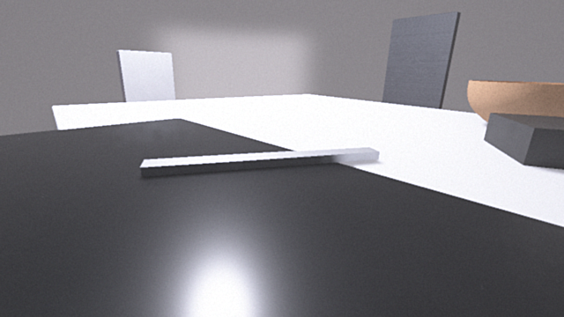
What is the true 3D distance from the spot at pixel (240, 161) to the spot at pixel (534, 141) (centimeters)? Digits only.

34.6

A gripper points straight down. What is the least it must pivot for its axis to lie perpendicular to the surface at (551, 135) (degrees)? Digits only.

90

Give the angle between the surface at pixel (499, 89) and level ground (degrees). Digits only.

86

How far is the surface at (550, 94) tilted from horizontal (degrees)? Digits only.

85

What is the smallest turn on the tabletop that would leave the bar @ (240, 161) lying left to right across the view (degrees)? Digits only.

17

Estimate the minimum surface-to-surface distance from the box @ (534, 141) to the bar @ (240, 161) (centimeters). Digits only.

17.6

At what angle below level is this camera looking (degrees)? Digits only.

18

